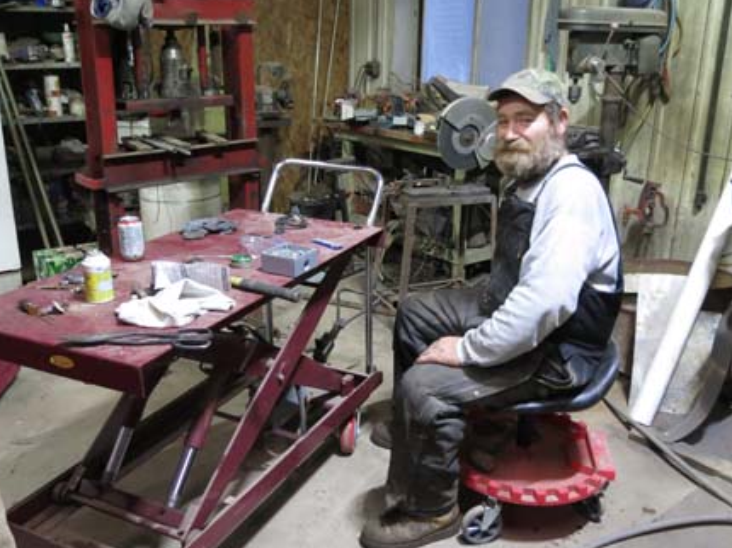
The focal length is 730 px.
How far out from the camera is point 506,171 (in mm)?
2103

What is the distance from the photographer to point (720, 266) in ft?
10.4

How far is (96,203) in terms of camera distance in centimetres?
271

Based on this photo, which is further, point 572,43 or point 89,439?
point 572,43

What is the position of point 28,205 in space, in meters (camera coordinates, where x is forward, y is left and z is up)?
(4.28, 1.98, 0.40)

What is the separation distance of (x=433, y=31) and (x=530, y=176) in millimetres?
3292

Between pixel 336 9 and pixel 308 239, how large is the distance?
357 cm

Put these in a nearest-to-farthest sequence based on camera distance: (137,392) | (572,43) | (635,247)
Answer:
(137,392) < (572,43) < (635,247)

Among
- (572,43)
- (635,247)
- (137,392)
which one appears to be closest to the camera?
(137,392)

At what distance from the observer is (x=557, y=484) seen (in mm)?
2065

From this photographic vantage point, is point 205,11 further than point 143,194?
No

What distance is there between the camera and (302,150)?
5.55 m

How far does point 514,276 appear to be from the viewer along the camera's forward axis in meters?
2.16

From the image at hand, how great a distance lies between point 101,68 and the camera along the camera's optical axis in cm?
255

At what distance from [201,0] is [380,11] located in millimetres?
2551

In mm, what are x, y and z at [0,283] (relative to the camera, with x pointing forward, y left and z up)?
(3846, 1918, -48)

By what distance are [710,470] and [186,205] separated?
8.84 feet

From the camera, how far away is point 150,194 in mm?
3750

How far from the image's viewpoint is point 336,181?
4776mm

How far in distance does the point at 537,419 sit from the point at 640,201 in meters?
1.72

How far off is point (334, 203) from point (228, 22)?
162cm

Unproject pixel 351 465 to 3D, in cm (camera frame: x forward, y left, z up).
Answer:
(250, 5, -65)

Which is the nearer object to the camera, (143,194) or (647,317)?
(647,317)
